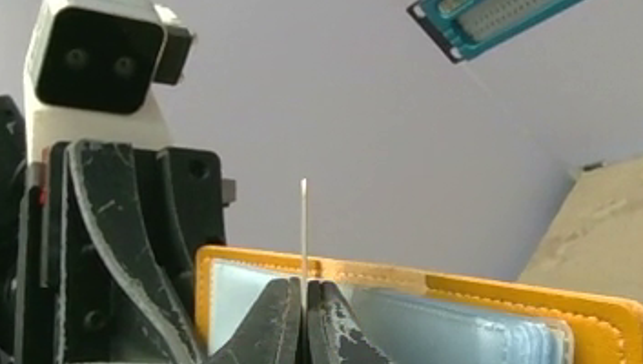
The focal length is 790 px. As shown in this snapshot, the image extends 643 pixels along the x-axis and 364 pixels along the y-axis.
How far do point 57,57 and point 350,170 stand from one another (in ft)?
1.88

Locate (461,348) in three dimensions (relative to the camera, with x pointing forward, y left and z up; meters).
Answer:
(0.133, -0.023, -0.028)

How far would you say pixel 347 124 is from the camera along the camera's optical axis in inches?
33.18

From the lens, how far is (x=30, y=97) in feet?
0.94

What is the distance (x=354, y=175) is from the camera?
83.7 centimetres

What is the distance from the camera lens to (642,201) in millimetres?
763

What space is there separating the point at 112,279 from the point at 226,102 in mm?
537

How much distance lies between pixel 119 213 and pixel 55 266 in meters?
0.03

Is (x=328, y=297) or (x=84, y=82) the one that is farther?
(x=84, y=82)

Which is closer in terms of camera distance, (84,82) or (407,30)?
(84,82)

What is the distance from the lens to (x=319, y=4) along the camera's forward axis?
0.85 m

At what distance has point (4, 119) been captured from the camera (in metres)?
0.34

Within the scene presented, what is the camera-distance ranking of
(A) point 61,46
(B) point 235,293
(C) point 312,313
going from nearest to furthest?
(C) point 312,313 → (B) point 235,293 → (A) point 61,46

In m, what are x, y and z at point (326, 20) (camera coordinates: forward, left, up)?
(0.855, -0.006, 0.175)

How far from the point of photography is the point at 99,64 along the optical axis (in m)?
0.28

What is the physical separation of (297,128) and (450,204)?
19.6 cm

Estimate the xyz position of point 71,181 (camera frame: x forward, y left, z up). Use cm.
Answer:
(26.5, 8.4, 0.0)

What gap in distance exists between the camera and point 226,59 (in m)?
0.80

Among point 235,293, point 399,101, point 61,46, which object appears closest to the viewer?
point 235,293

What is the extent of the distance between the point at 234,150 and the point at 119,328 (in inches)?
20.95

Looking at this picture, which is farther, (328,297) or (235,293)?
(235,293)

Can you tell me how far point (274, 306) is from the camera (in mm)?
124

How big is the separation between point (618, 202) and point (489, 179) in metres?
0.16
